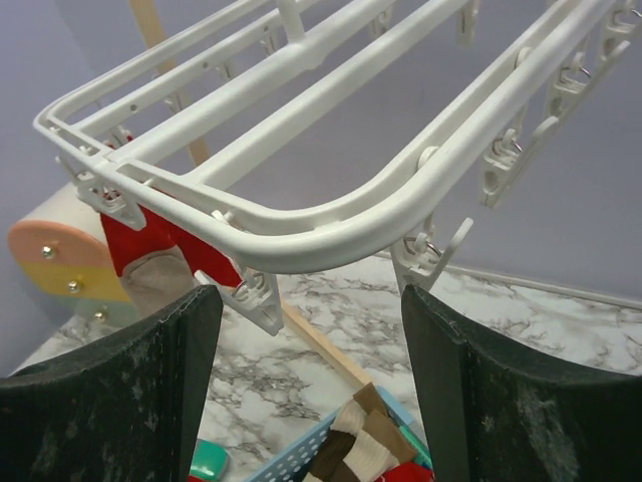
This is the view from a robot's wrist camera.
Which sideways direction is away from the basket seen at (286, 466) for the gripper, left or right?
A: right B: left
A
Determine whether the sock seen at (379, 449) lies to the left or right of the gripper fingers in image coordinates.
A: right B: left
A
